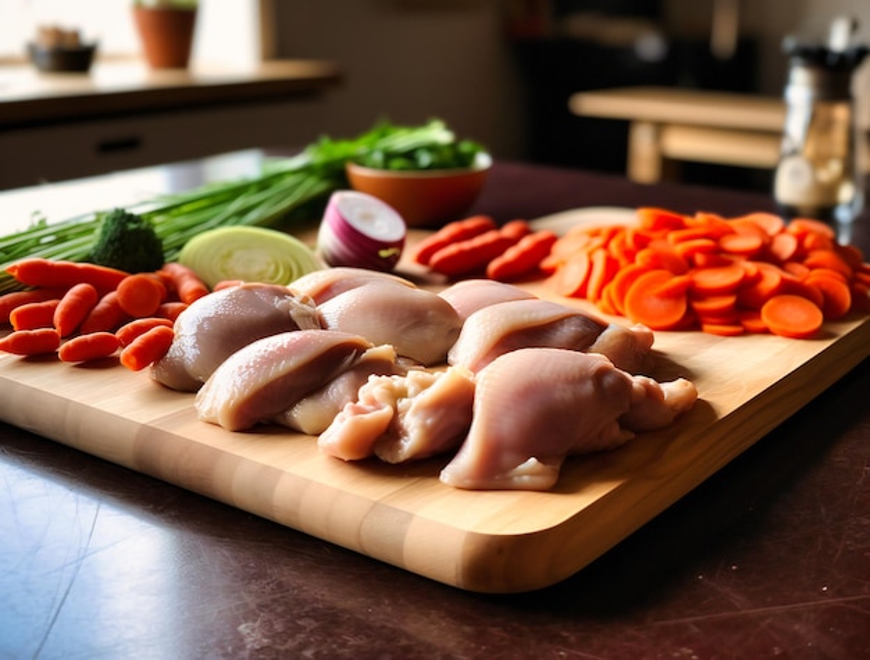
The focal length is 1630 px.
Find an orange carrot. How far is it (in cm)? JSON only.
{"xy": [64, 274], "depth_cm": 109.6}
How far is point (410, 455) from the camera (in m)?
0.885
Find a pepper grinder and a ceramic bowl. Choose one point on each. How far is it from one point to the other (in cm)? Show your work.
Pepper grinder: pixel (822, 129), depth ≈ 143.2 cm
Ceramic bowl: pixel (424, 191), depth ≈ 136.1 cm
Difference in the image plane ≈ 35.3 cm
Depth difference = 143.2 - 136.1 = 7.1 cm
Distance = √(difference in the image plane² + depth difference²) = √(35.3² + 7.1²) = 36.0 cm
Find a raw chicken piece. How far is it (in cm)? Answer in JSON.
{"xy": [555, 416], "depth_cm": 88.5}
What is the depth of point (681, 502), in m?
0.913
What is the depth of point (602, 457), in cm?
90.3
